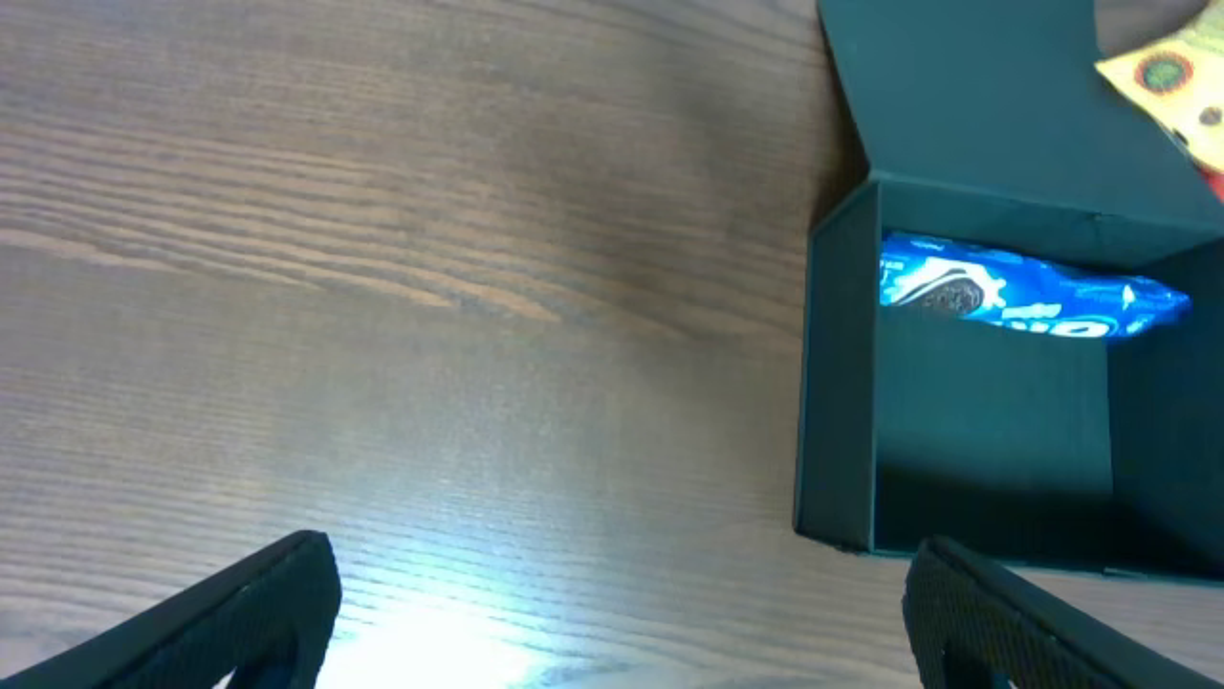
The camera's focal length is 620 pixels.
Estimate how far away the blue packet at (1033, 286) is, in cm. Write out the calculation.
True size ≈ 3.8 cm
Edges: (1026, 329), (1038, 261)
Apparent size = √((1038 - 1026)² + (329 - 261)²) = 69 px
Depth = focal length · true size / apparent size = 620 · 3.8 / 69 = 34.1 cm
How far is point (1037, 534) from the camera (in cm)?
36.1
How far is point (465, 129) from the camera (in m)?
0.374
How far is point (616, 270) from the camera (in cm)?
36.8
